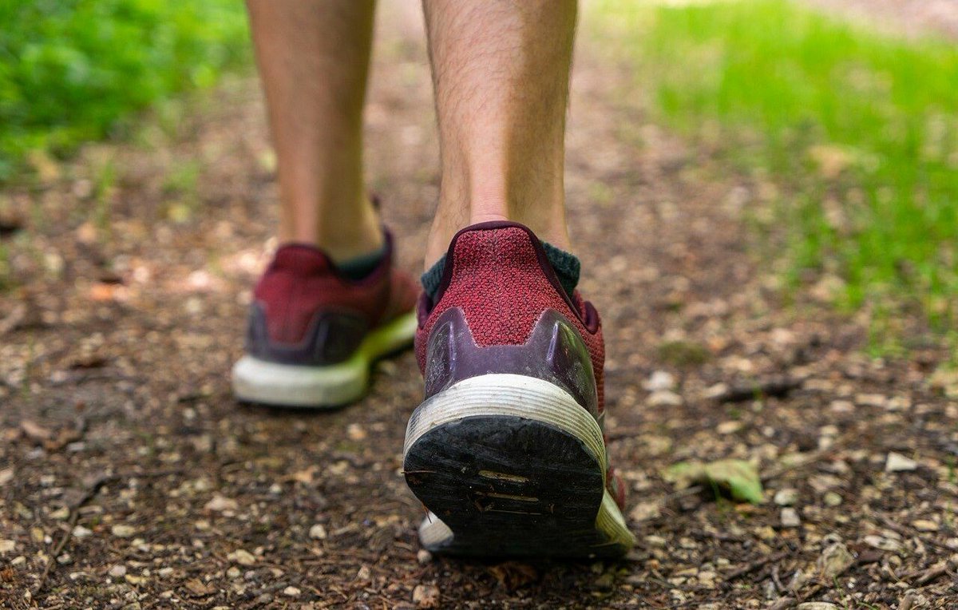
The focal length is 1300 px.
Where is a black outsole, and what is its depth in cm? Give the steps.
Pixel: (511, 489)
Edge pixels: (405, 456), (626, 548)
Apparent span = √((626 − 405)² + (548 − 456)²) = 239 px
Real span ≈ 10.3 cm
Depth = focal length × real span ÷ apparent span = 1300 × 10.3 ÷ 239 = 56.0 cm
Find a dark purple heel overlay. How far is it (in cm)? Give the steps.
Pixel: (523, 359)
Edge pixels: (427, 350), (590, 365)
Apparent span = √((590 − 427)² + (365 − 350)²) = 164 px
Real span ≈ 7.3 cm
Depth = focal length × real span ÷ apparent span = 1300 × 7.3 ÷ 164 = 57.9 cm
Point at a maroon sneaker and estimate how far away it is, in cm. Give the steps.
Pixel: (512, 409)
Edge pixels: (487, 222), (530, 552)
Apparent span = √((530 − 487)² + (552 − 222)²) = 333 px
Real span ≈ 14.8 cm
Depth = focal length × real span ÷ apparent span = 1300 × 14.8 ÷ 333 = 57.8 cm
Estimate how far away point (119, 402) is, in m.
0.832
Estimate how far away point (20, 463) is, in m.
0.739
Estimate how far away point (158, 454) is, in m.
0.771
